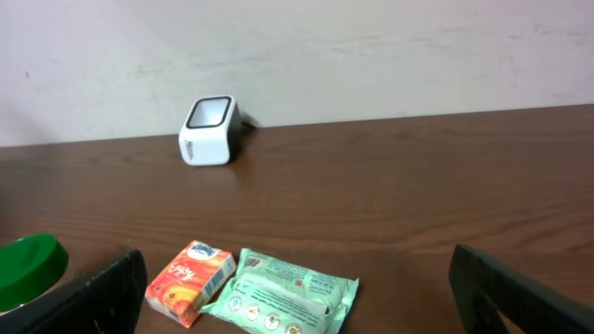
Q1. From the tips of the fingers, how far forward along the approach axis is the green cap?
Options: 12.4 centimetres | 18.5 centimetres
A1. 12.4 centimetres

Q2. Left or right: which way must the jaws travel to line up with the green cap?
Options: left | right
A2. left

